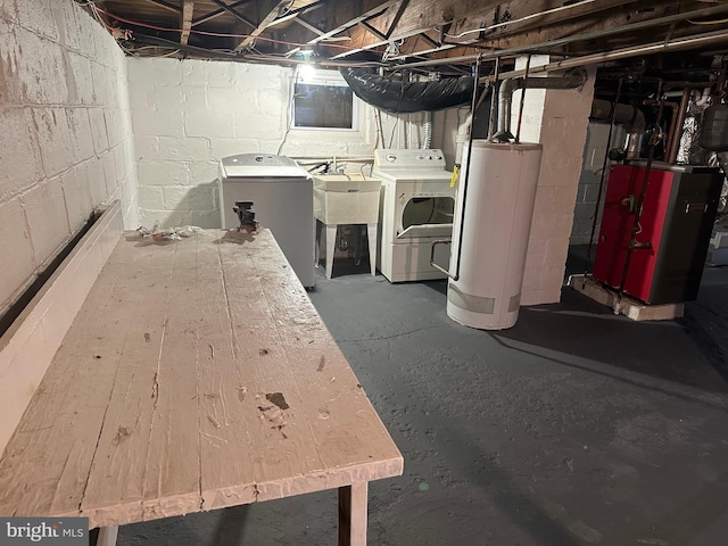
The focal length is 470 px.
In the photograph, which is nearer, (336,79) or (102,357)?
(102,357)

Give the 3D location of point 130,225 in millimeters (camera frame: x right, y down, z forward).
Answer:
(-1591, -321, 3232)

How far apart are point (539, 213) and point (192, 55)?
2.92 m

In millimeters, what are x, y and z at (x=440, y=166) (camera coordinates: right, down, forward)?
(721, -998, 4457)

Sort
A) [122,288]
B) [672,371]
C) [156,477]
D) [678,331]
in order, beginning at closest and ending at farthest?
[156,477] < [122,288] < [672,371] < [678,331]

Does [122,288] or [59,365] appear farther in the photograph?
[122,288]

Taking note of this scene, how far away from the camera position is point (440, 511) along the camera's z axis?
1751 mm

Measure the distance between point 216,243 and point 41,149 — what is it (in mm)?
922

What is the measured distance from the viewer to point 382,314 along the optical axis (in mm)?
3486

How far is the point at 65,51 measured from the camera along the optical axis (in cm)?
159

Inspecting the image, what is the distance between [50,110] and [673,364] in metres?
3.31

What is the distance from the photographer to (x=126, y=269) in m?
1.74

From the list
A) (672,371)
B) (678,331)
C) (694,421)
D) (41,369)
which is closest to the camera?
(41,369)

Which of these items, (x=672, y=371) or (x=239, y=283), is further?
(x=672, y=371)

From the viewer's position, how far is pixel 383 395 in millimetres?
2471

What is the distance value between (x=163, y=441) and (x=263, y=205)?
2833mm

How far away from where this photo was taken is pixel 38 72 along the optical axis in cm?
129

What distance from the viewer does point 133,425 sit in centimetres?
89

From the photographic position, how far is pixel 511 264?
10.3 feet

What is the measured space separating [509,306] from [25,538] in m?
2.94

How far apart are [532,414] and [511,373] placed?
1.32ft

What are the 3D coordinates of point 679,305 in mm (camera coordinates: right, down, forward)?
(2342, 240, 3523)

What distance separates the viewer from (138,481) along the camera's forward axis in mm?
755
